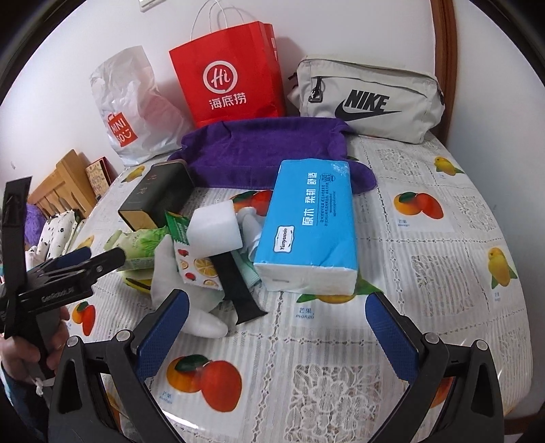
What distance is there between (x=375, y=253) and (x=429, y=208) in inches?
5.02

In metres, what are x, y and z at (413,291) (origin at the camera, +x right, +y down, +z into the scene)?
(0.144, 0.063, 0.180)

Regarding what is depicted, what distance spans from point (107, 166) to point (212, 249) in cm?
89.5

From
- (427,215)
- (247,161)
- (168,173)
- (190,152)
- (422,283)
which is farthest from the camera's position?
(190,152)

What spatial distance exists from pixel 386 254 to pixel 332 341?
4.53 inches

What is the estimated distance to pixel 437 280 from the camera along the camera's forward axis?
179 millimetres

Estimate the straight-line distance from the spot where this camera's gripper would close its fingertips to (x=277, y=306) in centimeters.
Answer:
8.0

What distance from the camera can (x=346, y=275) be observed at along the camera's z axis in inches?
6.43

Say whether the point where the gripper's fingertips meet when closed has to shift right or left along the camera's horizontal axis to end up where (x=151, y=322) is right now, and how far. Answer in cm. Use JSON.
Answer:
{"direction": "left", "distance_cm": 5.5}

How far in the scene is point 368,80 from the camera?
322 mm

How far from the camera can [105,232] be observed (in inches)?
12.97

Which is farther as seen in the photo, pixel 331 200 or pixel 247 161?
pixel 247 161

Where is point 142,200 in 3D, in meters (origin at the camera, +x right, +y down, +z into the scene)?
(-0.191, -0.044, 0.254)

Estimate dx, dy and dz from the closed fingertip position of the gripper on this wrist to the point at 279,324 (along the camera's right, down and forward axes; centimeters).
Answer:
(0.1, 5.2, 5.7)

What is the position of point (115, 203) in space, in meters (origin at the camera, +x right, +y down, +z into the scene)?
(-0.389, -0.067, 0.392)

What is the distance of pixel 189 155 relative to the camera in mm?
404

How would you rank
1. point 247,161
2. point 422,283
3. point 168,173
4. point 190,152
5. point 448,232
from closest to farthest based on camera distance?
point 422,283, point 448,232, point 168,173, point 247,161, point 190,152

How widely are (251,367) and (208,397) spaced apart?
0.055 m

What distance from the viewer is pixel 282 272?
176 mm

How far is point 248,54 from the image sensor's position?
32.1 cm

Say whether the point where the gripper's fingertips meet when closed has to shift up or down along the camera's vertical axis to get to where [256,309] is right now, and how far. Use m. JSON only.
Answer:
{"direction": "down", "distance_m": 0.040}

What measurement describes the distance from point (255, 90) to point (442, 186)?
1.397ft

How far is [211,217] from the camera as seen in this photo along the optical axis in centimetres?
20.5

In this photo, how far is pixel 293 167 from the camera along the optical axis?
0.808 ft

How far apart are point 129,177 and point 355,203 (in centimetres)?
55.4

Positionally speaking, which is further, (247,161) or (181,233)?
(247,161)

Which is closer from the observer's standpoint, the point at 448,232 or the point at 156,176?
the point at 448,232
